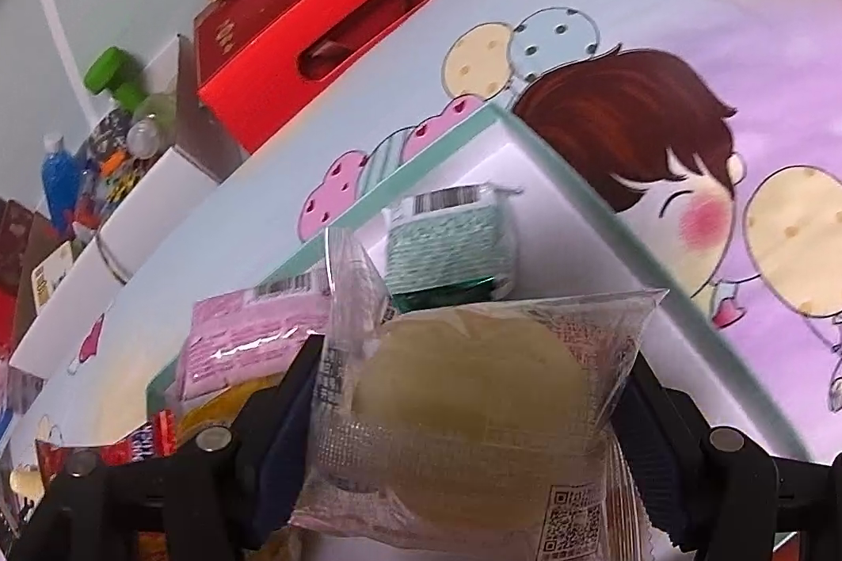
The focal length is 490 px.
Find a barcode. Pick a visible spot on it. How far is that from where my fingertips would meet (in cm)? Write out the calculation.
Where the fingertips would meet: pixel (468, 348), depth ≈ 12.9 cm
Barcode: pixel (453, 196), depth ≈ 22.7 cm
Ahead = object depth − fingertip depth = 22.7 − 12.9 = 9.8 cm
Right of the fingertips ≈ -0.6 cm
Down from the fingertips ≈ -4.5 cm
Straight-line distance = √(ahead² + right² + down²) = √(9.8² + (-0.6)² + (-4.5)²) = 10.8 cm
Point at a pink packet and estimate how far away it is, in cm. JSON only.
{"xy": [250, 332], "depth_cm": 21.7}
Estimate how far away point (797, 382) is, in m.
0.142
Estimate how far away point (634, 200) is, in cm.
21.0
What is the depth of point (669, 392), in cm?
8.6
